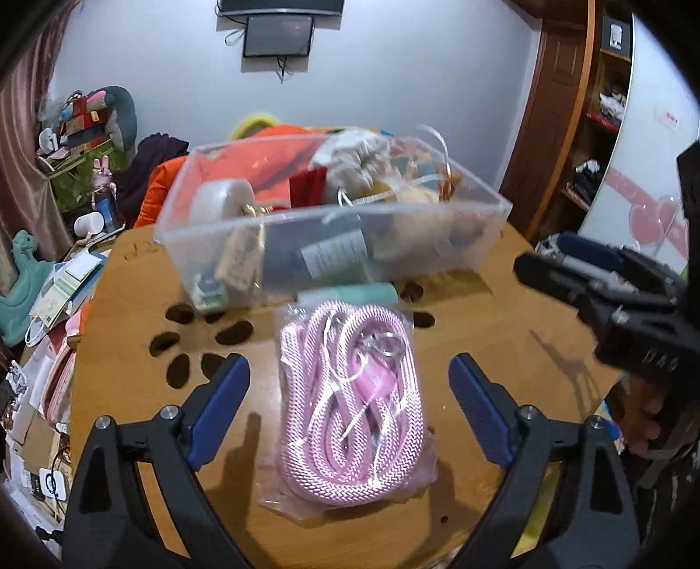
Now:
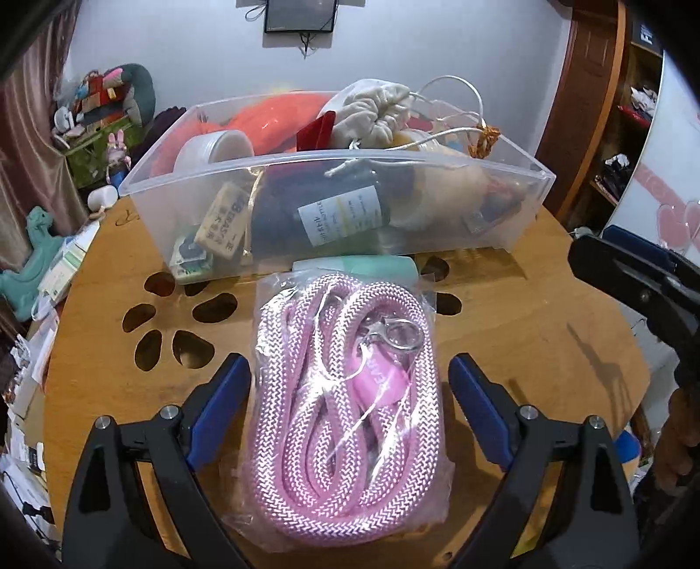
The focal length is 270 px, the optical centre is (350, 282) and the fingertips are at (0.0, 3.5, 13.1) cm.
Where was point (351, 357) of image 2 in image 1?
[352, 364]
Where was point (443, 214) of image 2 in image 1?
[417, 247]
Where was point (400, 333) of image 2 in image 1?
[386, 344]
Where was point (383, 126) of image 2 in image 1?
[366, 175]
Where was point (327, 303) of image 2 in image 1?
[331, 325]
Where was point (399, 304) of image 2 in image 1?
[385, 322]
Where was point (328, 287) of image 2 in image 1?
[330, 313]
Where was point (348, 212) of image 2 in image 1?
[341, 252]
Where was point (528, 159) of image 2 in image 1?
[488, 193]
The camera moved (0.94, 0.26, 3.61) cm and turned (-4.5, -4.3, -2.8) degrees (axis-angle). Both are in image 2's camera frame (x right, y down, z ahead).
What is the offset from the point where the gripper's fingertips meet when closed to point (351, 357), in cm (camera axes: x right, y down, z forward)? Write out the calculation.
Match in image 1: (352, 364)
Lens distortion: small
With the camera's turn undone = (352, 364) rotated by (4.5, 4.3, 2.8) degrees = (369, 342)
Disparity in x = 369 - 351 = 18 px
Pixels from centre = 369 - 350 = 19 px
Depth = (focal length * move right - pixels from centre * move ahead) / disparity = (270 * 0.94 - 19 * 3.61) / 18 = (253.8 - 68.59) / 18 = 185.21 / 18 = 10.3 cm
Right of the camera ≈ 0.1 cm
Down from the camera ≈ 3.0 cm
Offset = (right, down, depth) - fingertips = (0.1, 3.0, 10.3) - (0.0, 3.5, 13.1) = (0.1, -0.5, -2.8) cm
Between the fingers? maybe
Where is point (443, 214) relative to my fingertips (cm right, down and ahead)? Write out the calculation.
Match in image 1: (417, 247)
Lens distortion: too large to triangulate
Depth ≈ 15.1 cm
Right of the camera ≈ 5.6 cm
Down from the camera ≈ -4.1 cm
Offset = (right, down, depth) - fingertips = (5.6, -4.1, 15.1) - (0.0, 3.5, 13.1) = (5.6, -7.6, 2.0) cm
Between the fingers? no
